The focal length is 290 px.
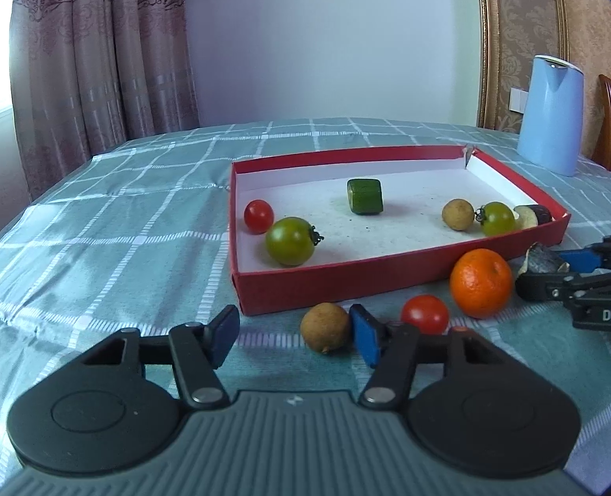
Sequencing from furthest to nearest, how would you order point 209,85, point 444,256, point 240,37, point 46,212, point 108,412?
1. point 209,85
2. point 240,37
3. point 46,212
4. point 444,256
5. point 108,412

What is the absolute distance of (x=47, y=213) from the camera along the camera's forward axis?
1.003 ft

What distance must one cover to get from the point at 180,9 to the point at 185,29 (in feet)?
0.379

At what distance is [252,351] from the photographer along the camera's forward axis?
0.153 m

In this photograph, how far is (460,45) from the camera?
0.814 m

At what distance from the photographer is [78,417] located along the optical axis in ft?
0.134

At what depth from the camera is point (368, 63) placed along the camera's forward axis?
3.191 ft

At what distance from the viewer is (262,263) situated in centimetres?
21.3

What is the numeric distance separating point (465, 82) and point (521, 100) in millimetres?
243

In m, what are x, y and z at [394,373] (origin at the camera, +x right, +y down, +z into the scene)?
(0.024, 0.033, 0.070)

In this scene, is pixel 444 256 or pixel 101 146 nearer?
pixel 444 256

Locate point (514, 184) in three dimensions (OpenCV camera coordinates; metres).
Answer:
(0.255, -0.074, 0.285)

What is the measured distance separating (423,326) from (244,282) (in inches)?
3.93

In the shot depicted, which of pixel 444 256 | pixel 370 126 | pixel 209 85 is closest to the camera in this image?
pixel 444 256

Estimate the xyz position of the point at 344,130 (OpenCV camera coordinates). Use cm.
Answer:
(7.9, -23.4, 55.0)

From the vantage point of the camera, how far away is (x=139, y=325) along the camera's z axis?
162 mm

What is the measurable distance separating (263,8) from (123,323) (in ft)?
4.176

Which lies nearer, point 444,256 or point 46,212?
point 444,256

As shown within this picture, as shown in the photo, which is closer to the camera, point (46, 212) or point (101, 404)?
point (101, 404)

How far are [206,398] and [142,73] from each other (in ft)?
3.825

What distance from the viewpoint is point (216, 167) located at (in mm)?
388

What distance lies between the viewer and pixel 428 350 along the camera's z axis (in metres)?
0.090

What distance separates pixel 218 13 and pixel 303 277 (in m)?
1.340
